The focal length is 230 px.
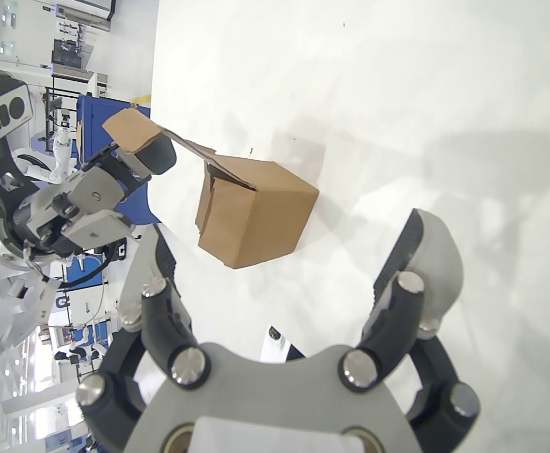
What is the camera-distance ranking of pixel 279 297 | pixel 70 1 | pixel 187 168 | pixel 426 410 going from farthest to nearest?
pixel 70 1
pixel 187 168
pixel 279 297
pixel 426 410

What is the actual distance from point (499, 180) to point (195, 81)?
1.516ft

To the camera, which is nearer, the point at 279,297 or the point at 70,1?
the point at 279,297

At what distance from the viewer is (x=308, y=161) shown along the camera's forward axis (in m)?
0.234

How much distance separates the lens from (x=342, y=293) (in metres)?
0.218

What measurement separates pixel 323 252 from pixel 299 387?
0.588 feet

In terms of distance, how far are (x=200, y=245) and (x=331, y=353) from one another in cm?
17.0

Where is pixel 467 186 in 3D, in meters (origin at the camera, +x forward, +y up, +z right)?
(0.145, 0.025, 0.123)

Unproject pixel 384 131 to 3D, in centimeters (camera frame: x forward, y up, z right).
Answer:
(17.9, 7.4, 8.7)

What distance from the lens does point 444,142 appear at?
0.152 meters

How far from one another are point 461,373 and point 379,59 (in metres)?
0.237

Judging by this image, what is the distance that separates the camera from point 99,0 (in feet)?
11.861

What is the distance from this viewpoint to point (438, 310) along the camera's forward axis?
0.074m

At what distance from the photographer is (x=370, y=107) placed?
185mm

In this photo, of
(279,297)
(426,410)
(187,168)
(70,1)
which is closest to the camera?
(426,410)

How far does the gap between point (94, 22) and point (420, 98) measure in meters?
6.394

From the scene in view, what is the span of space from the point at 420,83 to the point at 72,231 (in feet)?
0.862

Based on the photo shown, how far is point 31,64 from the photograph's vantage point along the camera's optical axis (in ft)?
12.376

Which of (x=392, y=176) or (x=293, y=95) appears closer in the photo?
(x=392, y=176)

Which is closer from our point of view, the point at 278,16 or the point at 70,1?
the point at 278,16

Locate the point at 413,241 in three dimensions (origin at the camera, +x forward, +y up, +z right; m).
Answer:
(0.085, -0.005, 0.051)

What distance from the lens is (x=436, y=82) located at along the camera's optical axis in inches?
5.92

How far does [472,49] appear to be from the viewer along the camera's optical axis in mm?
134
